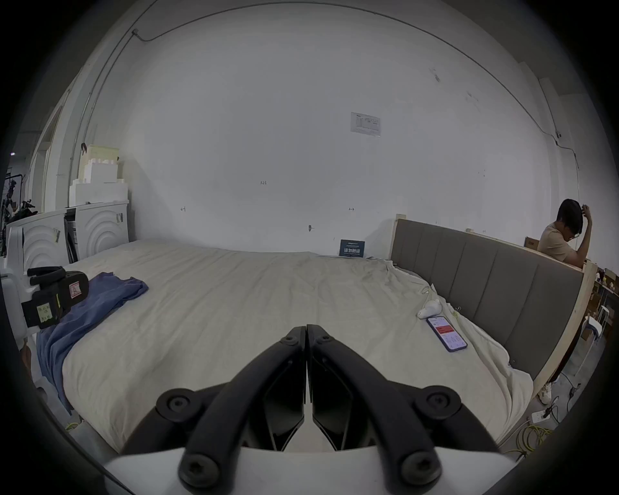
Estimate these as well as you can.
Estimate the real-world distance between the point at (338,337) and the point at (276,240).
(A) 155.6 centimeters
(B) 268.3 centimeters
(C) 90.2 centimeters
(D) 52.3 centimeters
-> C
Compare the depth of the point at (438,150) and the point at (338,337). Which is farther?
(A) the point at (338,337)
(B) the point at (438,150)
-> B
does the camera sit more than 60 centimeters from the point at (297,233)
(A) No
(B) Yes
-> B
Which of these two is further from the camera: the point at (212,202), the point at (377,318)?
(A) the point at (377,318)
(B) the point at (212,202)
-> B
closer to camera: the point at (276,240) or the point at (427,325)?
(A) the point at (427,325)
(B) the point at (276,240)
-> A
